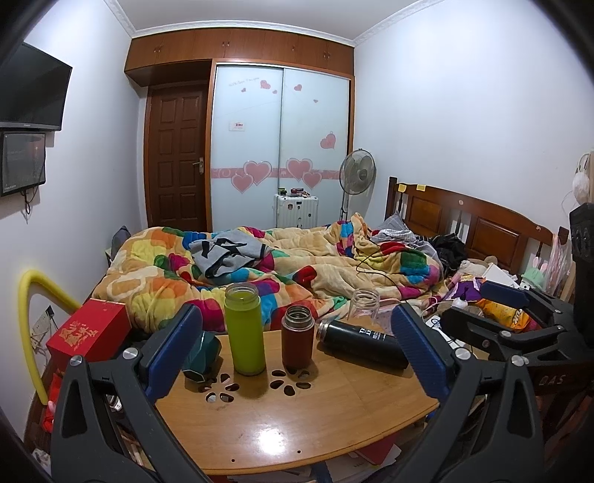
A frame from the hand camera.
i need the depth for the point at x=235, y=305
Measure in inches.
13.3
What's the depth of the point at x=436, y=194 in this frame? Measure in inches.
52.6
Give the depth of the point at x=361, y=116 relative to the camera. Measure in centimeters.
213.2
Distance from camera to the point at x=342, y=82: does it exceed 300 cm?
no
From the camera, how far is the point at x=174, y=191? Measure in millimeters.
2533
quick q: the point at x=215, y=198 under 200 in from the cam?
yes
